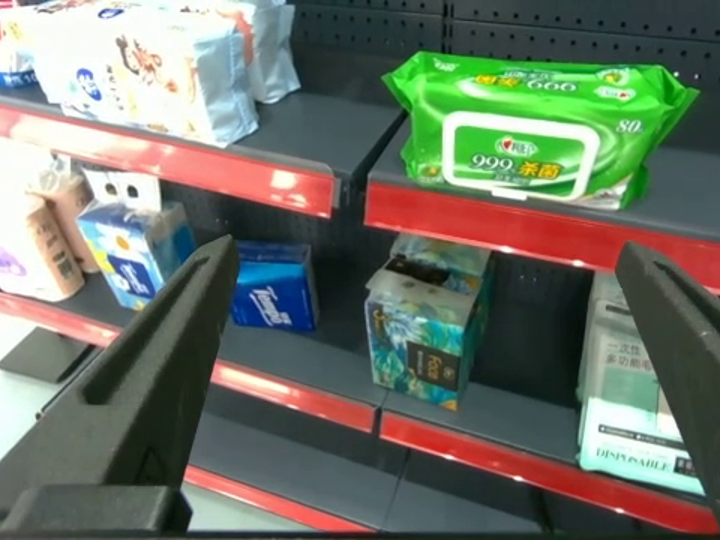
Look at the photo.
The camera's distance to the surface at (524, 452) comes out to 69 centimeters.
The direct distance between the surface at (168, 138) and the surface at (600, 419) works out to 65 centimeters.
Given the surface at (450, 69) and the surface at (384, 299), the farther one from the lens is the surface at (384, 299).
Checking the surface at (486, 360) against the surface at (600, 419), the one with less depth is the surface at (600, 419).
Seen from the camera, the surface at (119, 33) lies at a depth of 50 centimeters.
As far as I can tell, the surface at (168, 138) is 55 centimeters from the camera.
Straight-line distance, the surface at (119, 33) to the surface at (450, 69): 33 centimeters.
